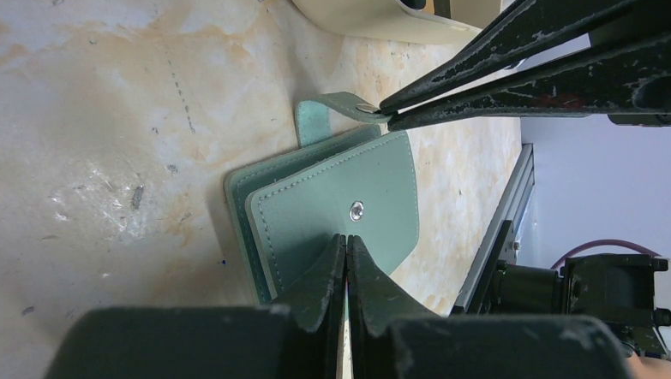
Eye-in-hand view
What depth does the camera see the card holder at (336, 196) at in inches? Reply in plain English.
It's about 5.8 inches away.
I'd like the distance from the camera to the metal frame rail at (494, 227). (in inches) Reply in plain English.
Approximately 16.9 inches.
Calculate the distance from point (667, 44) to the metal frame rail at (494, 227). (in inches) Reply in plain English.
Just about 15.0 inches.
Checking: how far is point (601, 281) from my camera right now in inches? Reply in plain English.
It's roughly 12.7 inches from the lens.
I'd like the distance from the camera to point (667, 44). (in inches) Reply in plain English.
The camera is 2.9 inches from point (667, 44).
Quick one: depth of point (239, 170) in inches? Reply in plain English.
It's roughly 5.0 inches from the lens.
